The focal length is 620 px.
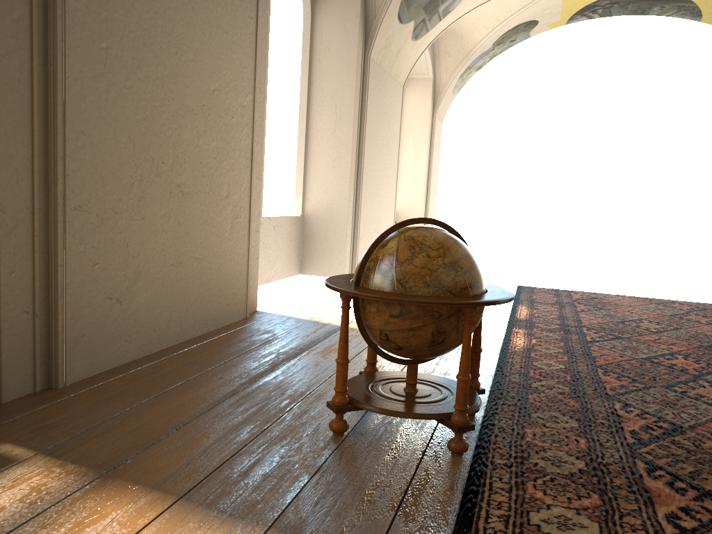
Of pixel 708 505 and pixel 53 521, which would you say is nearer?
pixel 53 521

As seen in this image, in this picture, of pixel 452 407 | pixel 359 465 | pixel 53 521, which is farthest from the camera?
pixel 452 407

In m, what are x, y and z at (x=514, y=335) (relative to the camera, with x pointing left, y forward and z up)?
(-1.89, 7.38, -0.67)

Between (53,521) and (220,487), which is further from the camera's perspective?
(220,487)

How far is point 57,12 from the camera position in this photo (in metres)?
4.26

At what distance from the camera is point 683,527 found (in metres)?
3.06

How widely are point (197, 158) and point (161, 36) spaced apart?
1198mm

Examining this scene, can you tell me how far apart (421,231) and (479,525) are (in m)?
1.83

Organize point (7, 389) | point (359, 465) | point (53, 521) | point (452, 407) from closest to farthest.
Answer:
1. point (53, 521)
2. point (359, 465)
3. point (452, 407)
4. point (7, 389)

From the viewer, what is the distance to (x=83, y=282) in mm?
4758

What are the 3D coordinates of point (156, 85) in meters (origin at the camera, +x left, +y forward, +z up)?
(1.75, 5.42, 1.70)

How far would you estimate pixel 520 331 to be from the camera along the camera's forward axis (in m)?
7.64

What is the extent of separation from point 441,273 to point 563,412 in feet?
5.66

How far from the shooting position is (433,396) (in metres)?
4.21

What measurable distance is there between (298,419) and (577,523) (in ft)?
6.43

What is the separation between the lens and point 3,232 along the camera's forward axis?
411cm

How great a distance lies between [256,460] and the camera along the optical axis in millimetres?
3594

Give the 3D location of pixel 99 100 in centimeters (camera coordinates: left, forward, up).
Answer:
(198, 474, 138)

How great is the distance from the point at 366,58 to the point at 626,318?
258 inches

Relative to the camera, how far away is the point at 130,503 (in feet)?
9.91

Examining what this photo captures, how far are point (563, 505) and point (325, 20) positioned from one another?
1016 centimetres

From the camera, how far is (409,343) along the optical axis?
3.90m

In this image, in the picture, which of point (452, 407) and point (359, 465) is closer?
point (359, 465)
